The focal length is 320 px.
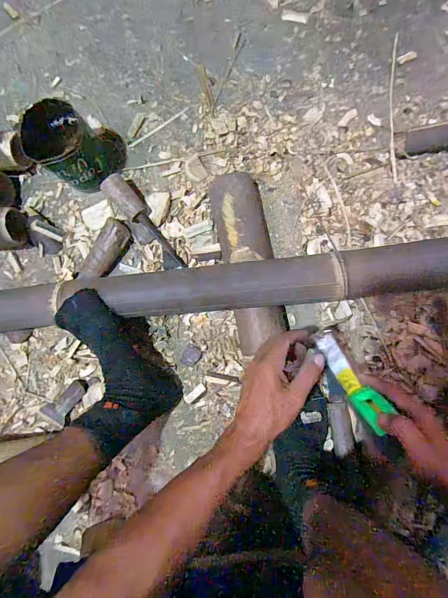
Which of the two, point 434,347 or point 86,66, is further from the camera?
point 86,66

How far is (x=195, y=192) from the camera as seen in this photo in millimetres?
563

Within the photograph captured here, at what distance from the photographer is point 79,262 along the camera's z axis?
591 mm

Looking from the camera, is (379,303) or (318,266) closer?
(318,266)

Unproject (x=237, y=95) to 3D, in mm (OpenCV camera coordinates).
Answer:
(24, -358, 563)

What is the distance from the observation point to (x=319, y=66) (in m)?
0.549

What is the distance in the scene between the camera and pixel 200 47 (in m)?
0.571

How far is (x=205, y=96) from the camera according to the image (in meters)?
0.570

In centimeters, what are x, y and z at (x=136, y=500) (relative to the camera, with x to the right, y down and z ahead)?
(-15.6, 36.0, 57.1)

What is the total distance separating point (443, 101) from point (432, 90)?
27 mm

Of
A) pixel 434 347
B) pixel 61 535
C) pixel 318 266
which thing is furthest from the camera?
pixel 61 535

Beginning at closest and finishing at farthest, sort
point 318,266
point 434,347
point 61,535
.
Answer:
point 318,266 → point 434,347 → point 61,535

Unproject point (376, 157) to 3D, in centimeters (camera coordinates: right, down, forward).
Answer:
(25.8, -23.9, 54.0)

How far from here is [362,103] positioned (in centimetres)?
54.3

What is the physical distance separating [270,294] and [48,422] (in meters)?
0.466

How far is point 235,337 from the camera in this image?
22.03 inches

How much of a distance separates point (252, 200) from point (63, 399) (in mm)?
486

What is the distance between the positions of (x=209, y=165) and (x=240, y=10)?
0.909ft

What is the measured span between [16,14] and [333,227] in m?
0.728

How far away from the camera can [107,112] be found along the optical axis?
583 millimetres

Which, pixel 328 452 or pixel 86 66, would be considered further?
pixel 86 66

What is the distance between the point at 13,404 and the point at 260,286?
509mm

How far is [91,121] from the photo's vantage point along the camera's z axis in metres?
0.587
